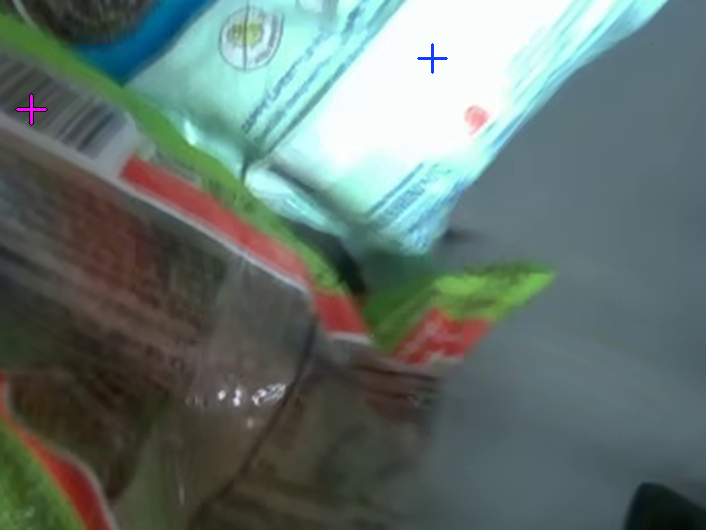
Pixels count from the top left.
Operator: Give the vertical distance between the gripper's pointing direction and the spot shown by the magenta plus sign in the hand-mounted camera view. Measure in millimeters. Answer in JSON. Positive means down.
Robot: {"down_mm": -47}
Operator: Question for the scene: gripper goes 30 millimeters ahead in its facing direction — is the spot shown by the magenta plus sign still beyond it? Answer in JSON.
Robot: {"result": true}
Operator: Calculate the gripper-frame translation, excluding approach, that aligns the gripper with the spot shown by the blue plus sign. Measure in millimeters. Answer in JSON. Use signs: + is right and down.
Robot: {"right_mm": 33, "down_mm": -55}
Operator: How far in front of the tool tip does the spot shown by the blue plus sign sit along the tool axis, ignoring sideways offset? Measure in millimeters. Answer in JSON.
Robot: {"result_mm": 67}
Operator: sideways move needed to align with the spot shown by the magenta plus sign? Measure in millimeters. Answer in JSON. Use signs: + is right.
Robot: {"right_mm": -43}
